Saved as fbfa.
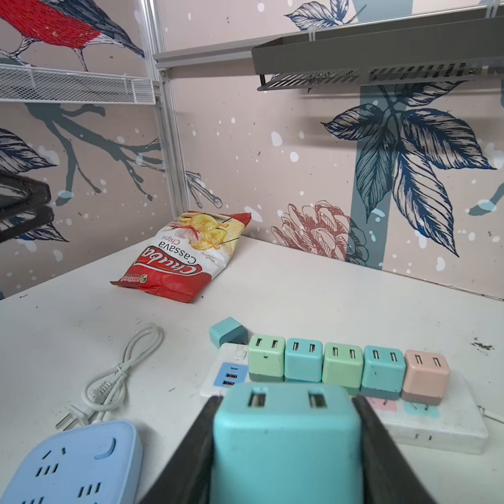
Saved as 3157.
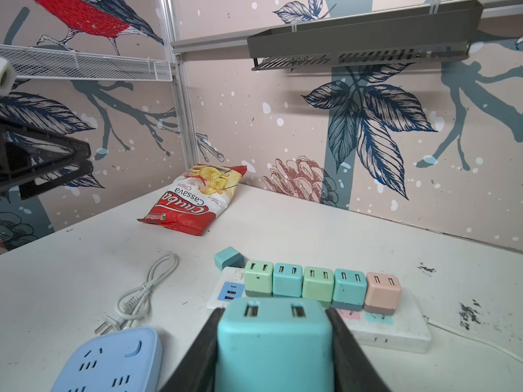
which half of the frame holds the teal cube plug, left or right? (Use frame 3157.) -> right
